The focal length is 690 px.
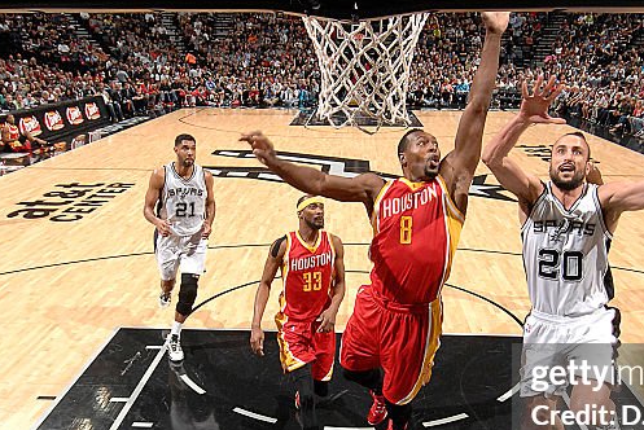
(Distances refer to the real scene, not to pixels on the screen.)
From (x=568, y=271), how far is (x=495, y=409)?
1594 mm

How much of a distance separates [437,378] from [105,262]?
16.5 feet

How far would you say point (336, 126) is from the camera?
22214mm

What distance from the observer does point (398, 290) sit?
4.02 metres

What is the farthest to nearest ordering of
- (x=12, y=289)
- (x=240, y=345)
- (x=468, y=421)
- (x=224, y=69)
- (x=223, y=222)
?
(x=224, y=69) → (x=223, y=222) → (x=12, y=289) → (x=240, y=345) → (x=468, y=421)

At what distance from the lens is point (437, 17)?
13209 mm

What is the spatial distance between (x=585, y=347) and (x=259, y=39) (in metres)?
31.0

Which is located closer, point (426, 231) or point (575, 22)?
point (426, 231)

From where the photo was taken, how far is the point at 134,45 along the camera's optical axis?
3240 cm

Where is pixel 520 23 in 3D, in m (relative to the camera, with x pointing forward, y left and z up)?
(35.23, -10.22, 9.78)

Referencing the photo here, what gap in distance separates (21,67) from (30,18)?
4504 mm

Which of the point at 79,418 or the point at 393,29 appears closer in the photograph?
the point at 79,418

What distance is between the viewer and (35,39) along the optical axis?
28.4 m

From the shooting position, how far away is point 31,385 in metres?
5.72

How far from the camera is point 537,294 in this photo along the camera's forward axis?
13.4 feet

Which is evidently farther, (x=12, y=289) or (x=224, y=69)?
(x=224, y=69)

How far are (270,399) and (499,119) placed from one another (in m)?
20.3

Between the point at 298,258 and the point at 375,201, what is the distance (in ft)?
2.91

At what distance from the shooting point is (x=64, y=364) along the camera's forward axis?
6058 mm

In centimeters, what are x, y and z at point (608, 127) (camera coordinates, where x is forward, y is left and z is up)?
(2278, -970, 295)

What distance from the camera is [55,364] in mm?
6077

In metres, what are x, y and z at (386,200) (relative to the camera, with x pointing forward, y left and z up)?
(3.96, -0.38, 0.08)

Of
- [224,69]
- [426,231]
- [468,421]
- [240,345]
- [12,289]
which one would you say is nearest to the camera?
[426,231]
